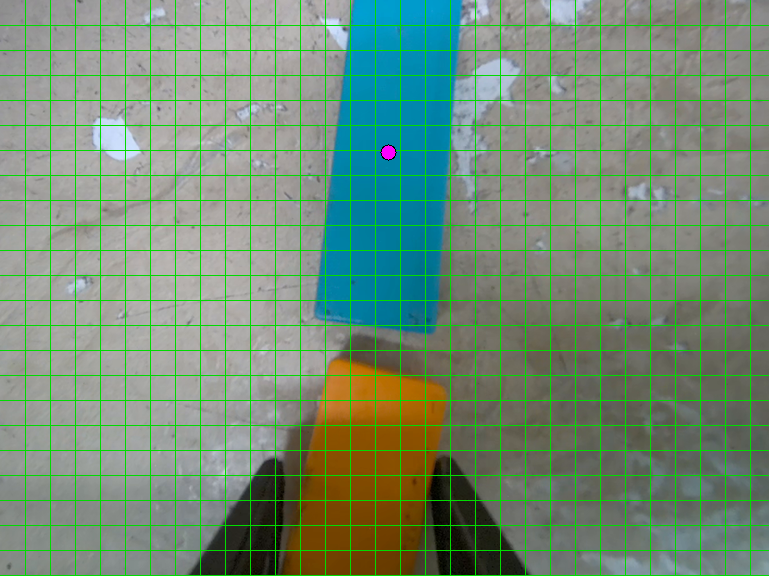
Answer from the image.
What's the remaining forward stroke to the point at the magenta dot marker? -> About 3.5 cm.
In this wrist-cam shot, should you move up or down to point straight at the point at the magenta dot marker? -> Up, as the camera sees it.
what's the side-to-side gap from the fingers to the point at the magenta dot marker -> About 0.8 cm right, I think.
